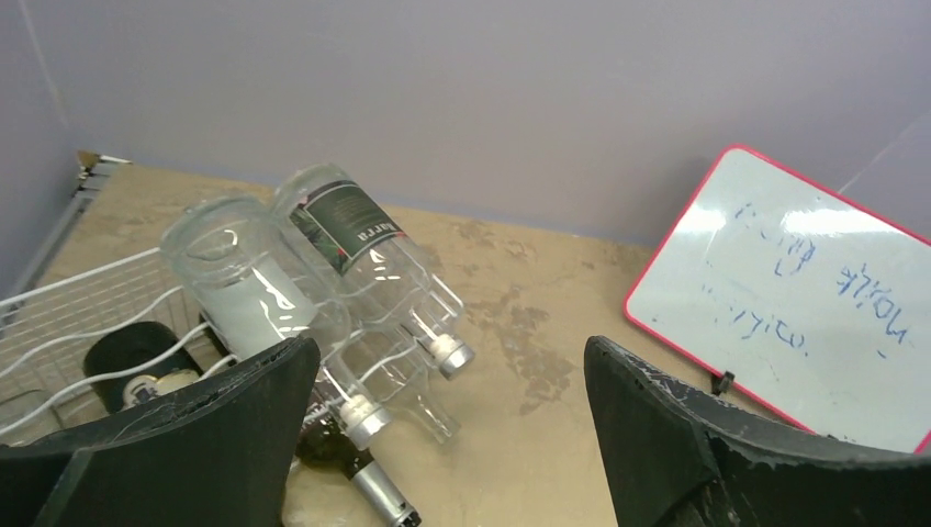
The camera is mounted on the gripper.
Please work out how wide the dark label at <337, 216> is.
Options: 2.0 centimeters | 3.7 centimeters | 6.9 centimeters
Answer:
6.9 centimeters
Straight-line distance, the wine bottle at <137, 343> to the dark label at <337, 216>?
Options: 20.8 centimeters | 9.5 centimeters
Answer:
20.8 centimeters
